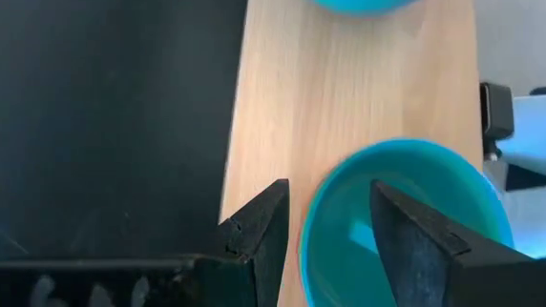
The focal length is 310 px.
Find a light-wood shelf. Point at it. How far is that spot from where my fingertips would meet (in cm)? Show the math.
Where the fingertips would meet: at (331, 193), depth ~ 11.0 cm
Light-wood shelf: at (346, 88), depth ~ 23.0 cm
Forward = object depth - fingertip depth = 23.0 - 11.0 = 12.0 cm
Right of the fingertips ~ 2.3 cm
Down from the fingertips ~ -5.7 cm
Straight-line distance = sqrt(forward**2 + right**2 + down**2) = sqrt(12.0**2 + 2.3**2 + (-5.7)**2) = 13.5 cm
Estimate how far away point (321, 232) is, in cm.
19.9
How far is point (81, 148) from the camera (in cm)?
22.8
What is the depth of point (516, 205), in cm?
61.4
